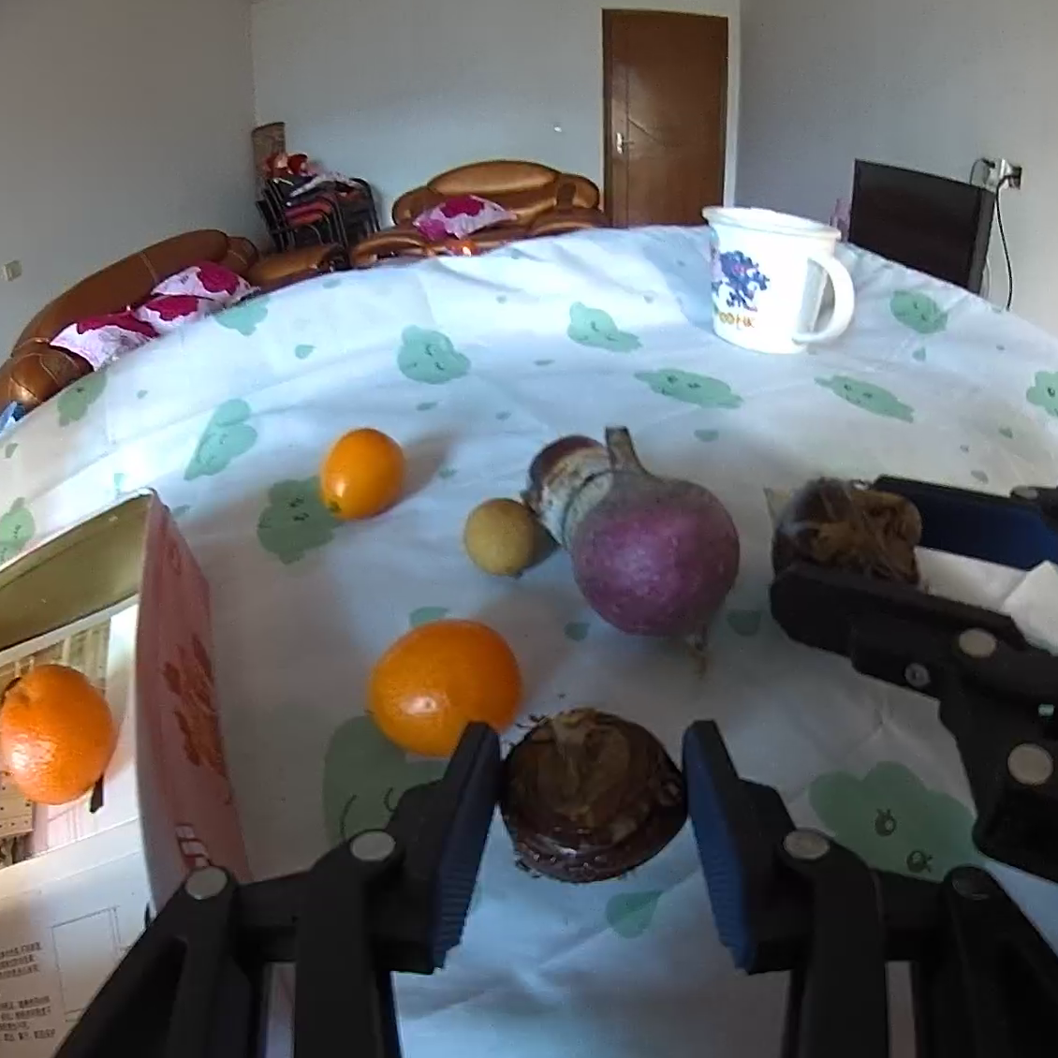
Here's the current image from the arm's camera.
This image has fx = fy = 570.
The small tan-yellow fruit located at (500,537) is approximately 2.5 cm in width.
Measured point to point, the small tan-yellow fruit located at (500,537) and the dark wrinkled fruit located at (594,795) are 10.5 cm apart.
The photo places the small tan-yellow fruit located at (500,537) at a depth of 19.0 cm.
